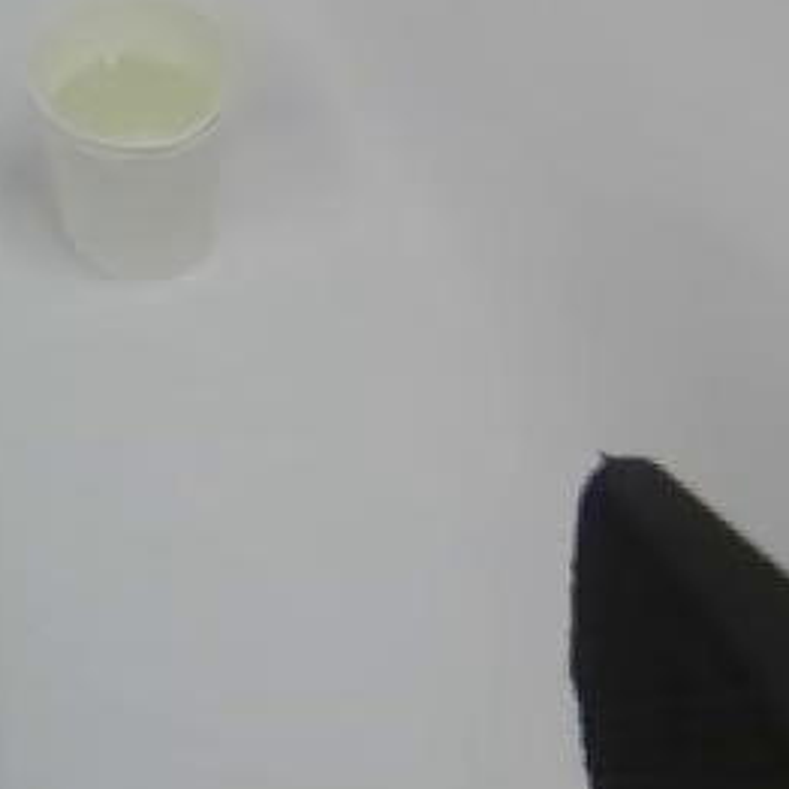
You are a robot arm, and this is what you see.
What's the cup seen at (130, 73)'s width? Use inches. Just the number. 2.2
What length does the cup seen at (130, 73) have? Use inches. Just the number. 3.8
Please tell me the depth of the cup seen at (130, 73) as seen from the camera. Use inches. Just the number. 19.9
